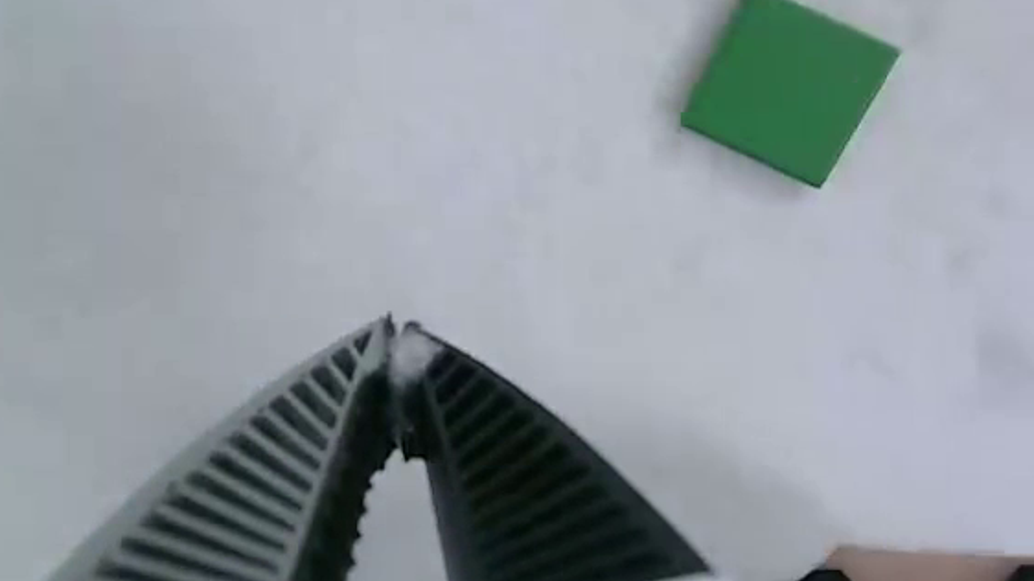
For someone being photographed and looking back at this camera, is the green square on their left or right? Answer: Left.
To centre the green square in the shot, which way should the camera pan, left or right? Answer: Right.
